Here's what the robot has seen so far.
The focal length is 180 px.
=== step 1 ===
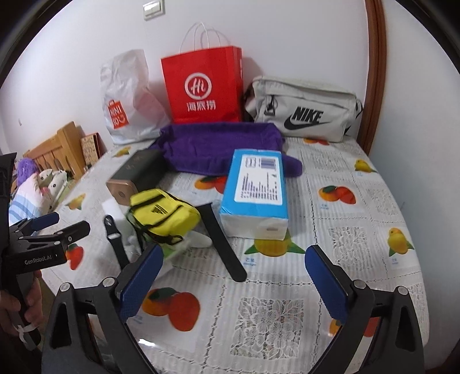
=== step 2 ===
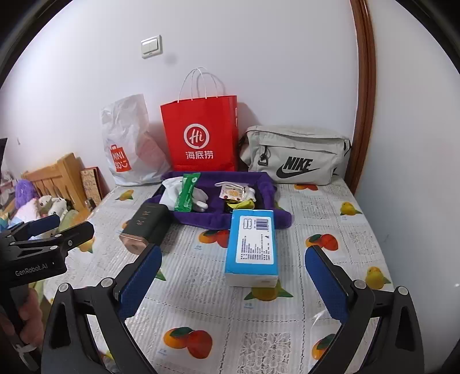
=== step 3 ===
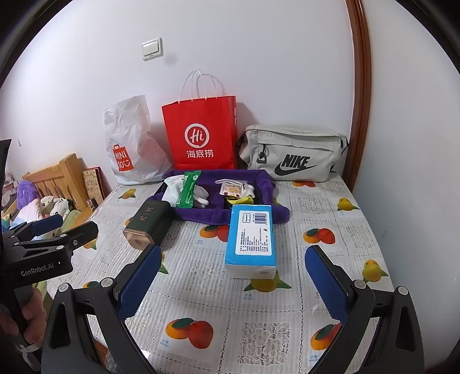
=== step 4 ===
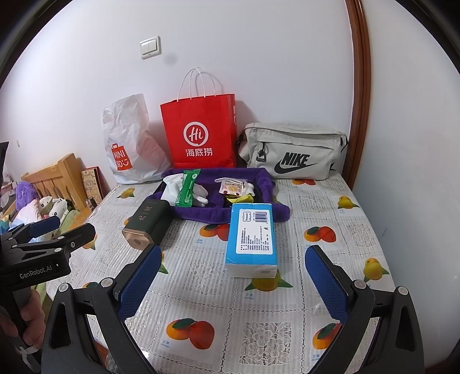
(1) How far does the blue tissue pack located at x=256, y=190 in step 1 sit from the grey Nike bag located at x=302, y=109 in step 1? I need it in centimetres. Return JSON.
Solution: {"result_cm": 34.1}
